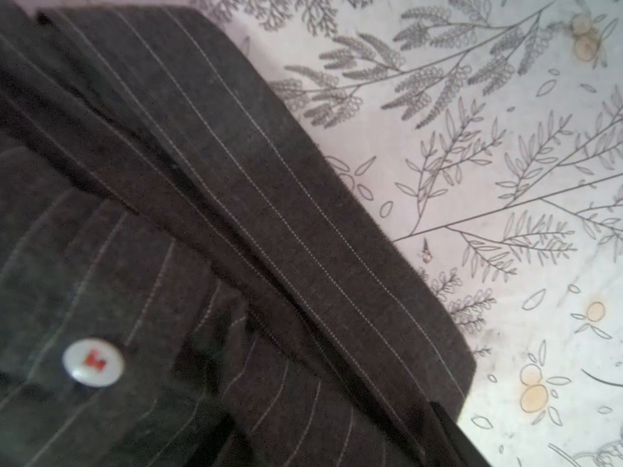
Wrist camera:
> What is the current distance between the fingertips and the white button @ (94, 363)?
6.6 cm away.
